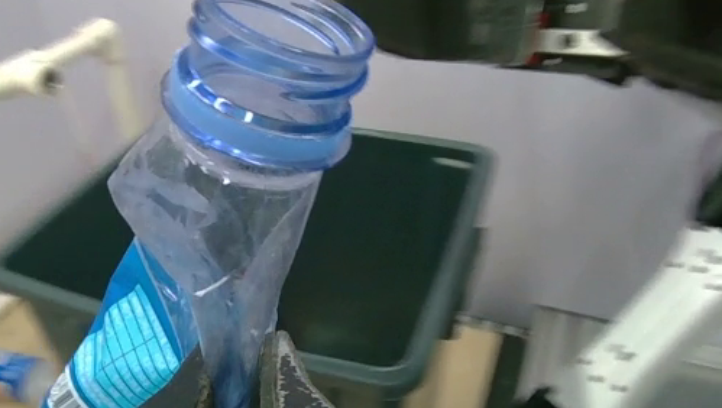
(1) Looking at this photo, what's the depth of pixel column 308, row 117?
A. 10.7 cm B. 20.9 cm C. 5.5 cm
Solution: A
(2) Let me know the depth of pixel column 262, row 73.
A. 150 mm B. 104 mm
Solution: B
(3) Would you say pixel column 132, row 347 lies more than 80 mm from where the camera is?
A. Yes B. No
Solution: A
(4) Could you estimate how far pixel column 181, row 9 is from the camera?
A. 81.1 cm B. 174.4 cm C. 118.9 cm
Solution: A
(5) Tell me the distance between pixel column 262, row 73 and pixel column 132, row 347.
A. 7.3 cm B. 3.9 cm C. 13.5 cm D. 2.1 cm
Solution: A
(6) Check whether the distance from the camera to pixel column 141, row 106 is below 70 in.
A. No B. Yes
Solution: B
